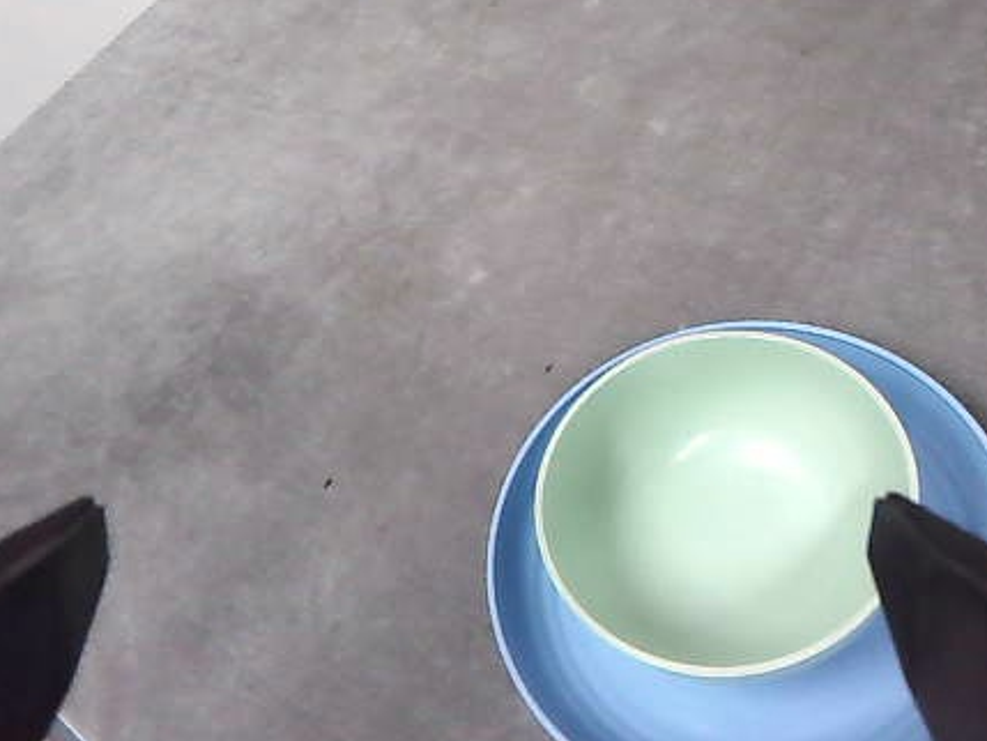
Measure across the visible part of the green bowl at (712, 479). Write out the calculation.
Real size: about 13.4 cm
Edge pixels: (660, 666), (782, 336)
Size in the image = sqrt((782 - 660)^2 + (666 - 336)^2) = 352 px
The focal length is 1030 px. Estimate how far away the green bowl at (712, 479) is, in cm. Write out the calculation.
Distance = focal length * real size / size in the image = 1030 * 13.4 / 352 = 39.2 cm
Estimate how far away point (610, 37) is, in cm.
65.0
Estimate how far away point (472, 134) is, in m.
0.636
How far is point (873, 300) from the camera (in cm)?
46.9
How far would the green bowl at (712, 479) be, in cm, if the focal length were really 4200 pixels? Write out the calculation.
Distance = focal length * real size / size in the image = 4200 * 13.4 / 352 = 159.9 cm
